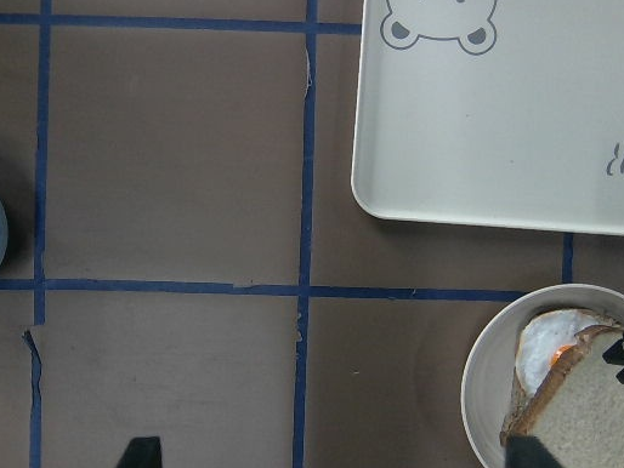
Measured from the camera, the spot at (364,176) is 51.2 cm away.
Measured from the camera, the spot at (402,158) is 51.5 cm away.
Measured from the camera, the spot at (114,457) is 50.3 cm away.
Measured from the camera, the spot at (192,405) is 50.6 cm away.
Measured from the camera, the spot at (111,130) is 50.4 cm away.
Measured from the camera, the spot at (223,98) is 50.9 cm away.
